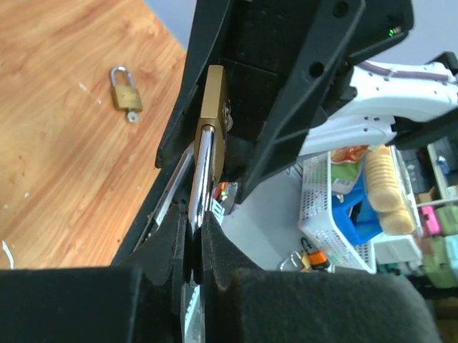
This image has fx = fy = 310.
Input: Length of the small padlock at (128, 101) (longest side)? Tell me briefly.
Output: around 103mm
